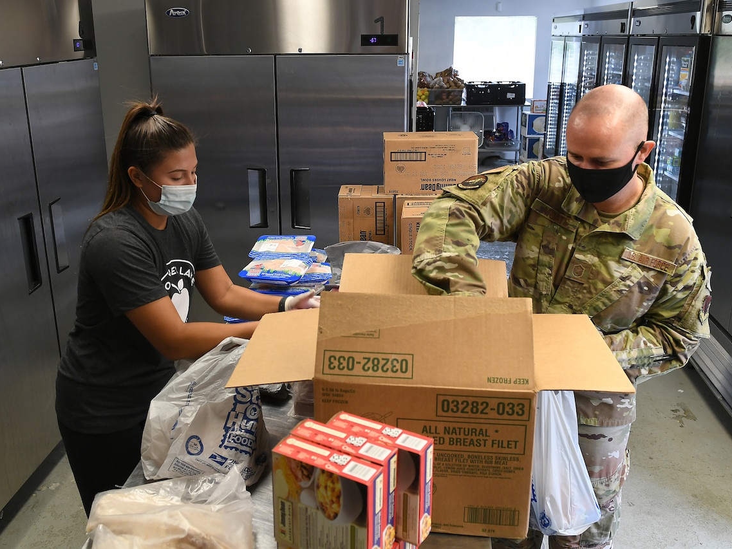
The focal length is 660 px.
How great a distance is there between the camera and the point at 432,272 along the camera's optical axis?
1.49 metres

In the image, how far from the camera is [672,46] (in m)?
4.49

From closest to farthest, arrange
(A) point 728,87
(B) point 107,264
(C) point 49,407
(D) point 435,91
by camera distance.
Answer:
(B) point 107,264 → (C) point 49,407 → (A) point 728,87 → (D) point 435,91

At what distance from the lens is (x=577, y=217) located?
6.13 feet

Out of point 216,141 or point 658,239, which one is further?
point 216,141

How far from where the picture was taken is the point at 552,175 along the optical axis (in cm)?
193

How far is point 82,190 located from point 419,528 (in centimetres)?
294

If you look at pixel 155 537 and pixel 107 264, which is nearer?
pixel 155 537

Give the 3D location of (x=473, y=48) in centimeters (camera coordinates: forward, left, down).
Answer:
(1070, -173, -363)

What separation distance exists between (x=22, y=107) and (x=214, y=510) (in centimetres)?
234

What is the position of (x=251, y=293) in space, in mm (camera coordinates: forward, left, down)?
(2138, 371, 60)

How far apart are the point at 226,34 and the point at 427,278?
115 inches

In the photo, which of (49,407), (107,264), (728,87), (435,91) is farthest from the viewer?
(435,91)

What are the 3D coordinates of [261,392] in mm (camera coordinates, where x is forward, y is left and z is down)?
(1820, 290, 327)

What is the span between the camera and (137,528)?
1152 millimetres

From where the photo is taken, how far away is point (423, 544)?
1217 mm

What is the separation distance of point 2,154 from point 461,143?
74.6 inches

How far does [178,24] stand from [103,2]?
1.93ft

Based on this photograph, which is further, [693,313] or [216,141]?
[216,141]

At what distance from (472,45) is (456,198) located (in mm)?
9552

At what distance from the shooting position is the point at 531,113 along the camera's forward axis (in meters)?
9.41

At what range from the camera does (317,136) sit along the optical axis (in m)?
3.98

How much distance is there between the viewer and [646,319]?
1.87 m
